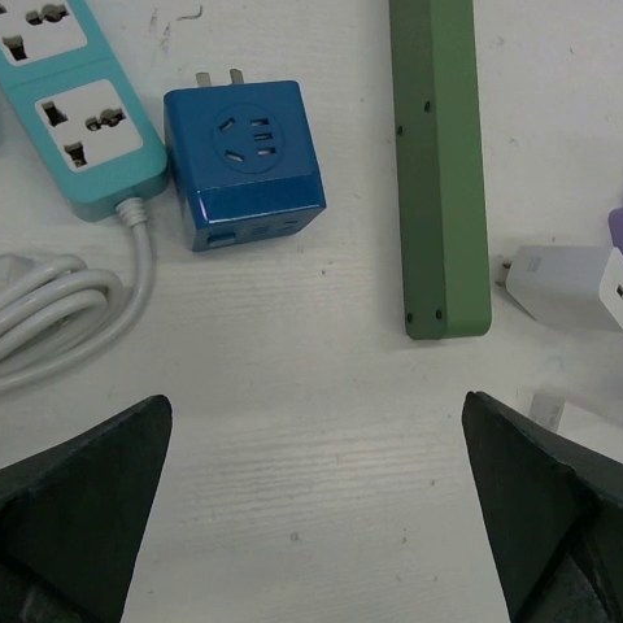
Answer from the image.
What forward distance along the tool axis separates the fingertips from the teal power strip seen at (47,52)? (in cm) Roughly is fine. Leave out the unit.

15

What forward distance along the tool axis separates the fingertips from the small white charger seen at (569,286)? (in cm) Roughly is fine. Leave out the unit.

11

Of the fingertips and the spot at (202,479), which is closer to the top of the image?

The fingertips

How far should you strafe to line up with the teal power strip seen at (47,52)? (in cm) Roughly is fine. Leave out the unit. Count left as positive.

12

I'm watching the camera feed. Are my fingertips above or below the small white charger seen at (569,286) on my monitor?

Below

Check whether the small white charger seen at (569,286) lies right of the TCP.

Yes

